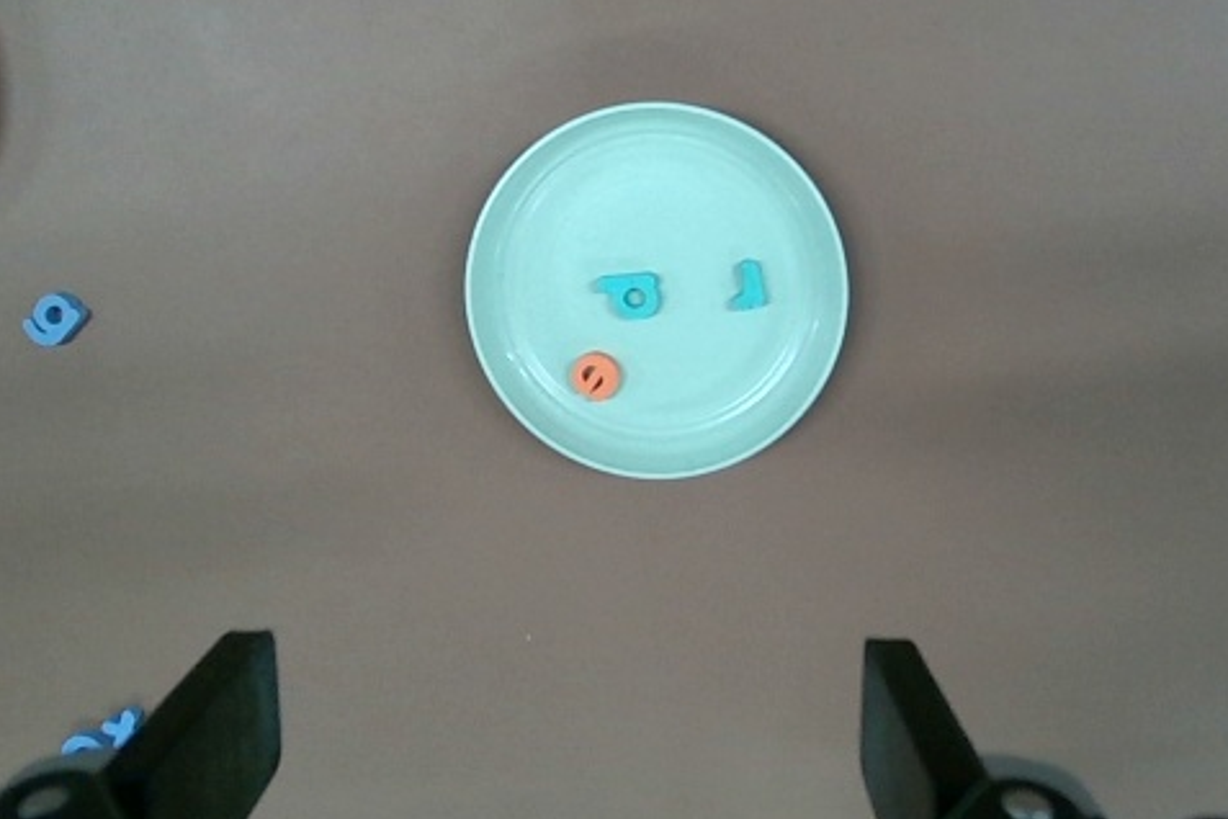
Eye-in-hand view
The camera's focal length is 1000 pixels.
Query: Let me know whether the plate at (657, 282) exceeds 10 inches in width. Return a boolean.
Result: false
